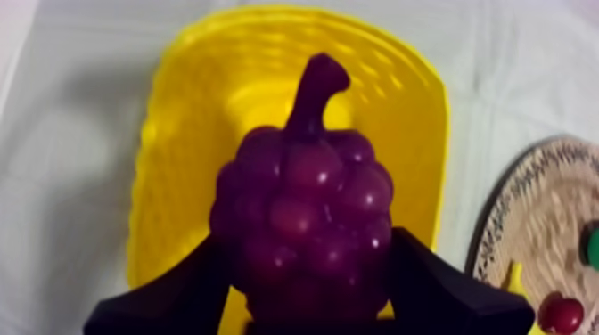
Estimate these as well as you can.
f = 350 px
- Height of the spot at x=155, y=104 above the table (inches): 4.4
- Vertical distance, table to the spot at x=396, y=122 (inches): 2.2
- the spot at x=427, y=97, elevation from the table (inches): 3.8
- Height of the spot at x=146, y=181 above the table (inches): 4.5
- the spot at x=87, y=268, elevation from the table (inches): 0.0
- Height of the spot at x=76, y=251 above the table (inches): 0.0
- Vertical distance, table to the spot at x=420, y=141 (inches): 3.3
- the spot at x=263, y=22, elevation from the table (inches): 3.9
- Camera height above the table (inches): 12.3
